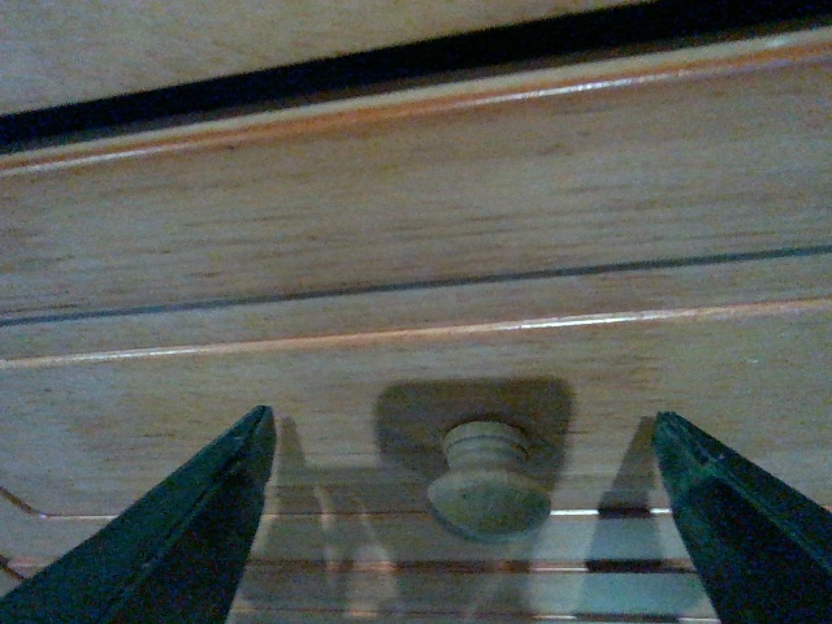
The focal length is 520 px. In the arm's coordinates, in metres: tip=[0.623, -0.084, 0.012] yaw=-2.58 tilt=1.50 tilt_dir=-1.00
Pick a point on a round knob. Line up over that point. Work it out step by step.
Round knob: at (488, 479)
Spot straight below the gripper: (460, 428)
Gap right in the picture ≈ 0.004 m
Gap up in the picture ≈ -0.008 m
Picture right, in the arm's axes = (cos(yaw), sin(yaw)) = (cos(-2.58), sin(-2.58)) = (-0.846, -0.533)
Picture up, in the arm's axes = (-sin(yaw), cos(yaw)) = (0.533, -0.846)
Move = gap right × picture right + gap up × picture up = 0.004 × (-0.846, -0.533) + (-0.008) × (0.533, -0.846) = (-0.008, 0.005) m
Goal = tip + move = (0.623, -0.084) + (-0.008, 0.005) = (0.615, -0.079) m
Length of the move = √((-0.008)² + 0.005²) = 0.009 m
Already lined up (within 0.02 m)? 0.009 < 0.02, so yes
